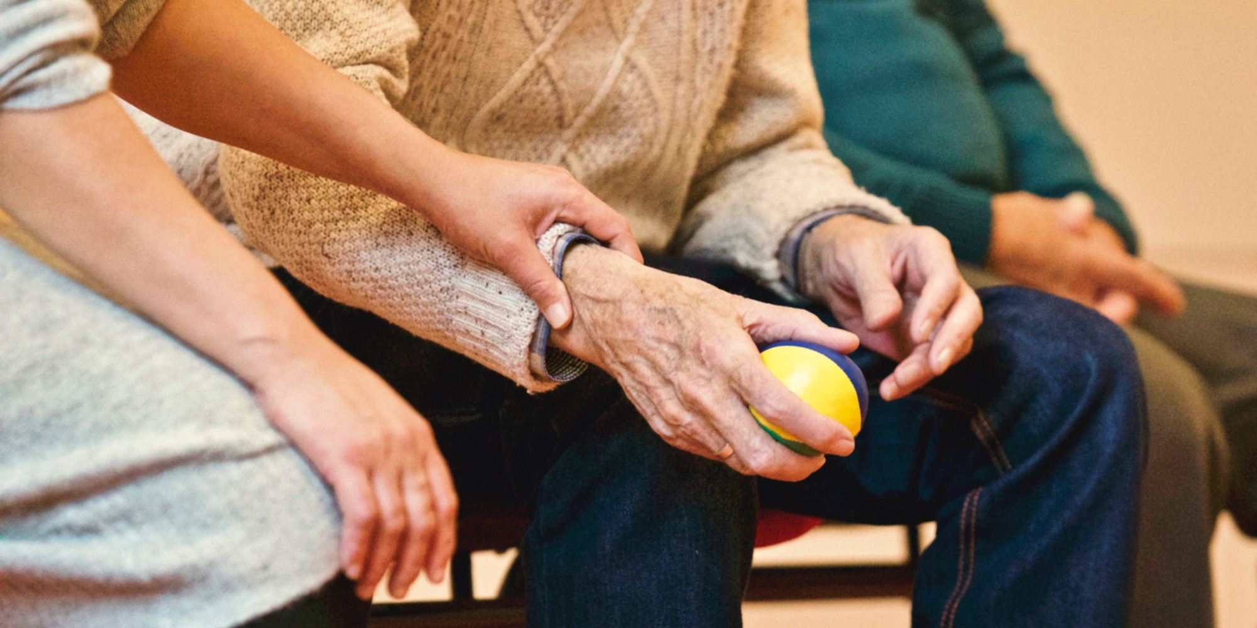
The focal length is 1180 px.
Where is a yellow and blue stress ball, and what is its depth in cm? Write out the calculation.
Location: (816, 387)
Opposite edges: (767, 345), (862, 423)
Apparent span = √((862 − 767)² + (423 − 345)²) = 123 px
Real span ≈ 6.8 cm
Distance = focal length × real span ÷ apparent span = 1180 × 6.8 ÷ 123 = 65.2 cm
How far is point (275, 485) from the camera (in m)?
0.540
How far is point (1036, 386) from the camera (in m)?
0.762
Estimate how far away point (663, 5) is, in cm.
85.5
